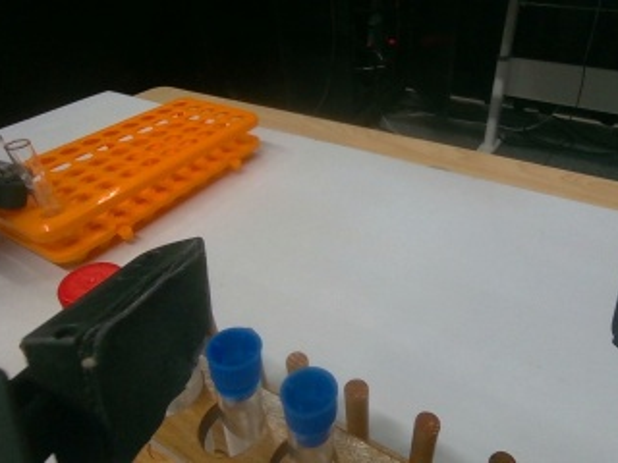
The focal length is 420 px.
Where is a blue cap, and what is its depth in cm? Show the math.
Position in the image: (309, 384)
Edges: (284, 407), (337, 407)
Span in the image = 337 - 284 = 53 px
Physical span: about 1.5 cm
Depth = focal length * physical span / span in the image = 420 * 1.5 / 53 = 11.9 cm
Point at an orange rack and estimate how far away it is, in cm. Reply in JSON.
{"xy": [122, 172], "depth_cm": 36.7}
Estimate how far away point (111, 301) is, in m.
0.063
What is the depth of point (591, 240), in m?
0.359
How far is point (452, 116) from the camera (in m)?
2.111
